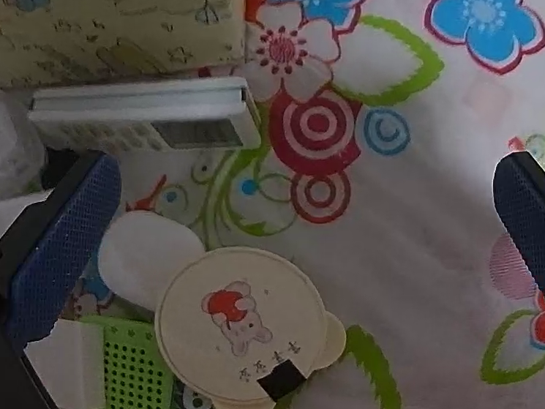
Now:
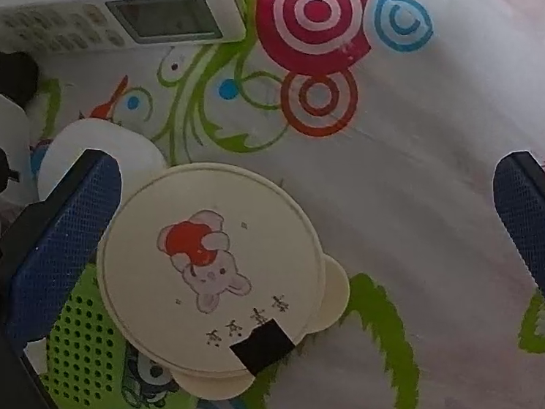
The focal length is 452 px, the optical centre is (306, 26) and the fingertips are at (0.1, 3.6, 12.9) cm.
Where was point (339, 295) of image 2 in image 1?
[338, 340]
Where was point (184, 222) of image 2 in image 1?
[222, 290]
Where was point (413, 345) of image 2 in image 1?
[396, 378]
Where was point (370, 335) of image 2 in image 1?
[363, 371]
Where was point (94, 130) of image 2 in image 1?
[139, 220]
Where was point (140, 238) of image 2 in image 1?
[188, 302]
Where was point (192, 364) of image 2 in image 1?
[226, 393]
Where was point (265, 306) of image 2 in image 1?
[283, 349]
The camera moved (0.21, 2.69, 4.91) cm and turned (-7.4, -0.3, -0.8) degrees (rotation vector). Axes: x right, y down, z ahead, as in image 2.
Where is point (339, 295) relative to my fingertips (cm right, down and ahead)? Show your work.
In image 1: (338, 340)
Lens distortion: too large to triangulate
Estimated depth ~ 12.8 cm
Right of the camera ~ 1.1 cm
Down from the camera ~ 8.7 cm
Offset = (right, down, depth) - fingertips = (1.1, 8.7, 12.8) - (0.1, 3.6, 12.9) = (1.0, 5.1, -0.1) cm
Between the fingers? no
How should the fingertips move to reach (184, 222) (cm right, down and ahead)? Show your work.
In image 1: (222, 290)
Lens distortion: too large to triangulate
Estimated depth ~ 13.1 cm
Right of the camera ~ -3.9 cm
Down from the camera ~ 6.2 cm
Offset = (right, down, depth) - fingertips = (-3.9, 6.2, 13.1) - (0.1, 3.6, 12.9) = (-4.0, 2.6, 0.2) cm
Between the fingers? no
